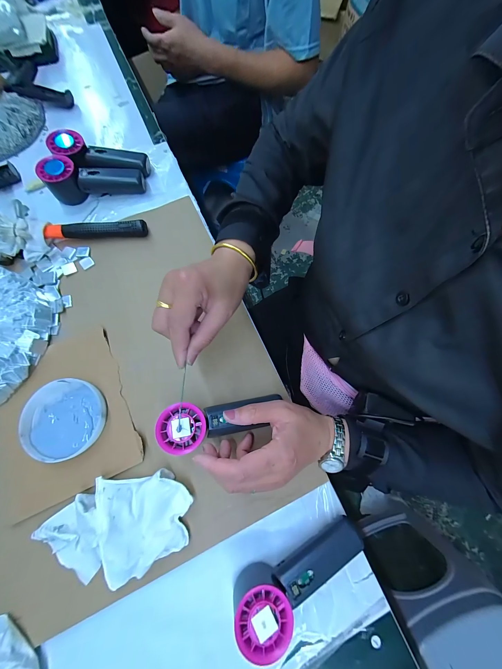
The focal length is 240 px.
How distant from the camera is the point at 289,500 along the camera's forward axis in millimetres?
308

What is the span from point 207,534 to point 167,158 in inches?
24.30

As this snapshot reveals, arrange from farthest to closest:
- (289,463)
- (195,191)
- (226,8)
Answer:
(195,191) > (226,8) > (289,463)

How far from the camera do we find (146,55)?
1010mm

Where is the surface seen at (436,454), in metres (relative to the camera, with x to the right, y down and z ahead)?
(0.214, 0.138, 0.283)

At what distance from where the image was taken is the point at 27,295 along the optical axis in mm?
359

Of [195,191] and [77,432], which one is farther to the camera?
[195,191]

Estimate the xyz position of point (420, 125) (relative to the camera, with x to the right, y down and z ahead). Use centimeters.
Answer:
(11.6, -14.3, 16.8)

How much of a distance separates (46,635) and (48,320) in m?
0.368

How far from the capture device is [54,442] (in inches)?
12.44

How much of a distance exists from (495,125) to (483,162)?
0.015 metres

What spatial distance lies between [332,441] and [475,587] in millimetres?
635

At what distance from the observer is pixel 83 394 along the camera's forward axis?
0.339m

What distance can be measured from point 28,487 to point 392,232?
0.489m

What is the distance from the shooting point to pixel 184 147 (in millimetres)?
774

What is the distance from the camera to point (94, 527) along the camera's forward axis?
27.6cm

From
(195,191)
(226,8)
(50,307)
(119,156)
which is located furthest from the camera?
(195,191)

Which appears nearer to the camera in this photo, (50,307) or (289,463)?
(289,463)

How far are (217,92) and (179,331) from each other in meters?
0.785

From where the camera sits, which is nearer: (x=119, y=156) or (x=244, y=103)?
(x=119, y=156)

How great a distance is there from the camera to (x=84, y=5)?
0.630 meters

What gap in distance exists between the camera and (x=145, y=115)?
1.685 feet

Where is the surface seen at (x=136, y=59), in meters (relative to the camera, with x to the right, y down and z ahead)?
(-0.491, -1.172, 1.045)
